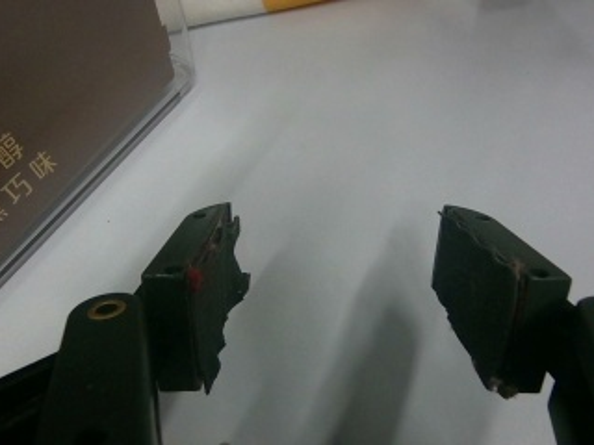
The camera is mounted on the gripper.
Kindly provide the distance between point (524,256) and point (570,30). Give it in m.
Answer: ~0.176 m.
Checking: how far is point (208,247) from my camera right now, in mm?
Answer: ~74 mm.
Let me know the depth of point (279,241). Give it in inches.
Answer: ~5.0 in.
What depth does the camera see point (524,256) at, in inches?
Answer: ~2.8 in.
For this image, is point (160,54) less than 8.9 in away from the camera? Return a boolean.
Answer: True
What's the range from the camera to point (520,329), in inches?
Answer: ~2.7 in.
